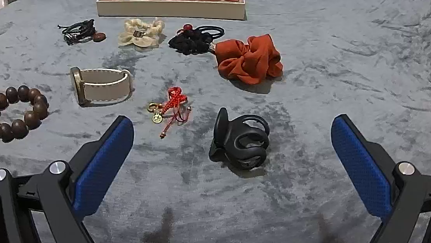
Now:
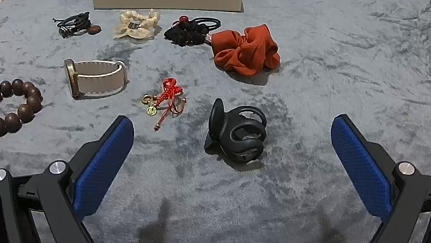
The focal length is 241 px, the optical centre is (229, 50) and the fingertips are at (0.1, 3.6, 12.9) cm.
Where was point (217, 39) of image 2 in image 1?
[221, 49]
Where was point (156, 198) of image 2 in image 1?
[162, 203]
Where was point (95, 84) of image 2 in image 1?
[101, 92]
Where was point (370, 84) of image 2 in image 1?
[371, 91]
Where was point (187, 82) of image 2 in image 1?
[191, 90]
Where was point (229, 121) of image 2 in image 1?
[233, 130]
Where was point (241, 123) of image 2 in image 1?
[245, 131]
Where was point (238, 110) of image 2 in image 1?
[241, 119]
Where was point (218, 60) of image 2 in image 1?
[222, 69]
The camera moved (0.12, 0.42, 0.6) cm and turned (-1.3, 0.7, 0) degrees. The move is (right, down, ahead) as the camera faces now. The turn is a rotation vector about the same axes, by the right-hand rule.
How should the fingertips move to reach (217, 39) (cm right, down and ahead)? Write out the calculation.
Match in image 1: (221, 49)
Lens distortion: small
With the camera's turn undone = (221, 49) rotated by (1.3, -0.7, 0) degrees = (218, 44)
Shift in y = 44 - 39 = 5 px, too small to triangulate
Depth ~ 30.1 cm
Right of the camera = (x - centre x) * depth / focal length = (217 - 229) * 30.1 / 241 = -1.5 cm
Down from the camera = (y - centre y) * depth / focal length = (39 - 50) * 30.1 / 241 = -1.4 cm
From the fingertips = (right, down, depth) - fingertips = (-1.5, -1.4, 30.1) - (0.1, 3.6, 12.9) = (-1.6, -5.0, 17.2) cm
If I closed now, would that point be between the fingertips? no
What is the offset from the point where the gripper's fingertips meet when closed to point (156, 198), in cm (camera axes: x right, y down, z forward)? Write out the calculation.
Match in image 1: (162, 203)
Lens distortion: too large to triangulate
Depth ~ 14.1 cm
Right of the camera ~ -5.2 cm
Down from the camera ~ 10.5 cm
From the fingertips = (right, down, depth) - fingertips = (-5.2, 10.5, 14.1) - (0.1, 3.6, 12.9) = (-5.3, 6.9, 1.2) cm
If I closed now, would that point be between the fingertips? no
